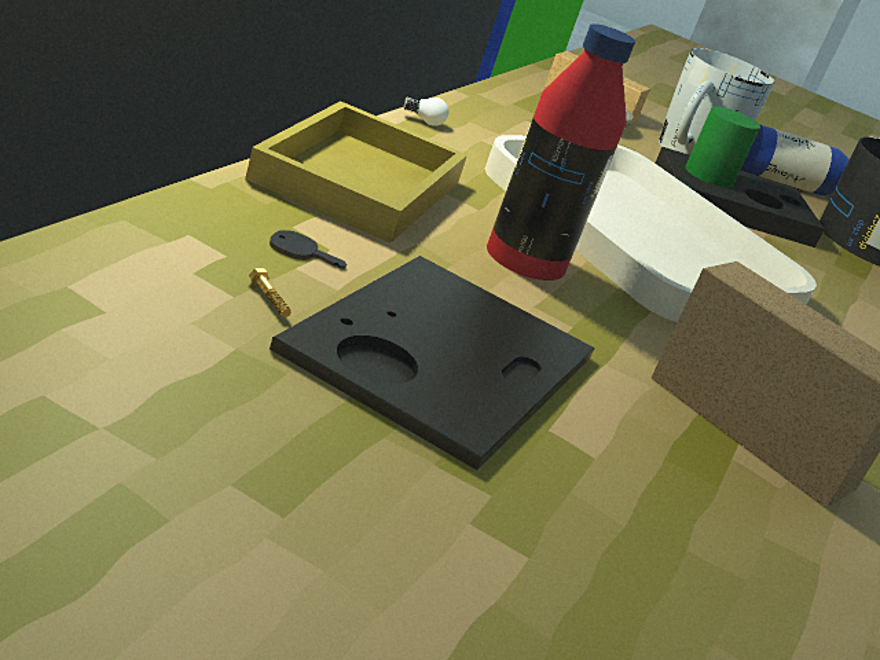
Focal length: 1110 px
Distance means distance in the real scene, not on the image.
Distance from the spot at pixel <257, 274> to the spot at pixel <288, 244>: 5.7 cm
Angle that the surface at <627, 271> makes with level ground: 90°
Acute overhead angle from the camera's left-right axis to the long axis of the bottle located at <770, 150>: 1°
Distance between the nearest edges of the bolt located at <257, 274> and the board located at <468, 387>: 1.0 cm
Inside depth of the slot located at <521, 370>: 0.3 cm
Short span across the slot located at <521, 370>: 1.6 cm
